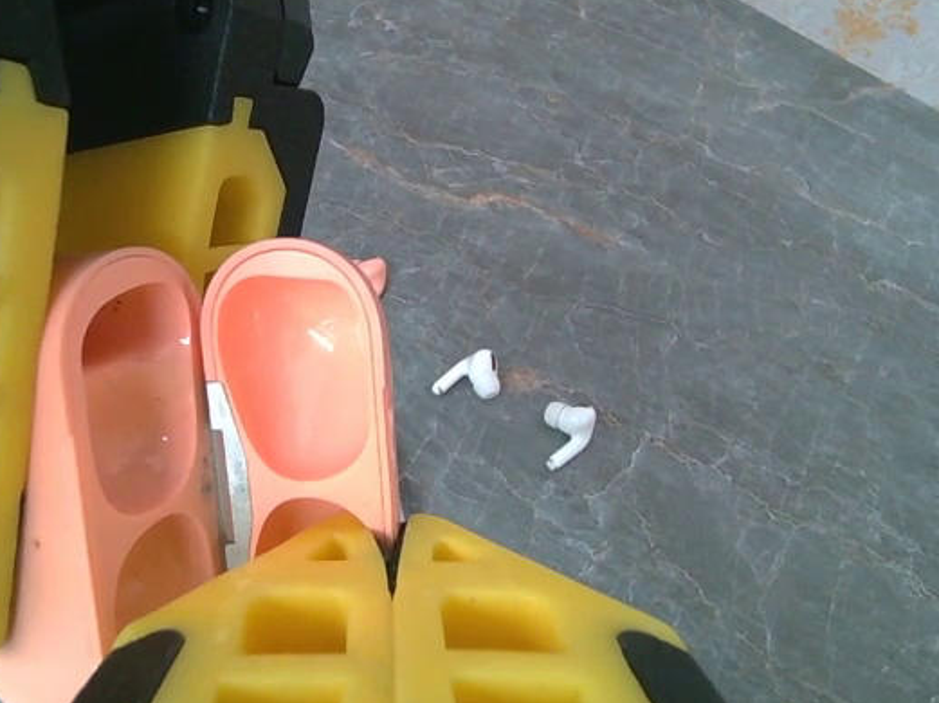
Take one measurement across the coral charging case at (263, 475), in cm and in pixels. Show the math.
Real span ~ 4.0 cm
Endpoints: (28, 490), (395, 467)
Span in the image = sqrt((395 - 28)**2 + (490 - 467)**2) = 368 px
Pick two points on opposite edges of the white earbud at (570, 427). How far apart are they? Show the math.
Real span ~ 2.4 cm
Endpoints: (570, 406), (570, 460)
Span in the image = 460 - 406 = 54 px
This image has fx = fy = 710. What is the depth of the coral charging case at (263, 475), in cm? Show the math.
Depth = focal length * real span / span in the image = 710 * 4.0 / 368 = 7.7 cm
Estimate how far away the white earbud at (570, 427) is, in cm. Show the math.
Depth = focal length * real span / span in the image = 710 * 2.4 / 54 = 31.6 cm
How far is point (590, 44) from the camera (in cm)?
47.8
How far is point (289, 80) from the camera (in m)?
0.100
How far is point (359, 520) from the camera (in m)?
0.085
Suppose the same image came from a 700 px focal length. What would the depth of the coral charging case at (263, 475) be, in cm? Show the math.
Depth = focal length * real span / span in the image = 700 * 4.0 / 368 = 7.6 cm
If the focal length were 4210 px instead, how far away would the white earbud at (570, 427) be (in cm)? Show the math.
Depth = focal length * real span / span in the image = 4210 * 2.4 / 54 = 187.1 cm
